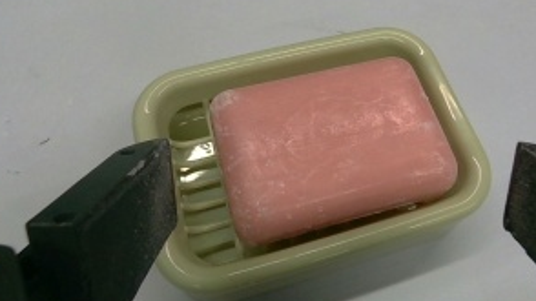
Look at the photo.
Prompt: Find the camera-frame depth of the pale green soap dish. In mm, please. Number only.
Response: 131

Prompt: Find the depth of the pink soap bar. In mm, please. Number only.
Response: 131

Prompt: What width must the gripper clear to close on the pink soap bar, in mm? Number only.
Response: 51

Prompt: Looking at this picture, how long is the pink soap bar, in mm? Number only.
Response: 75

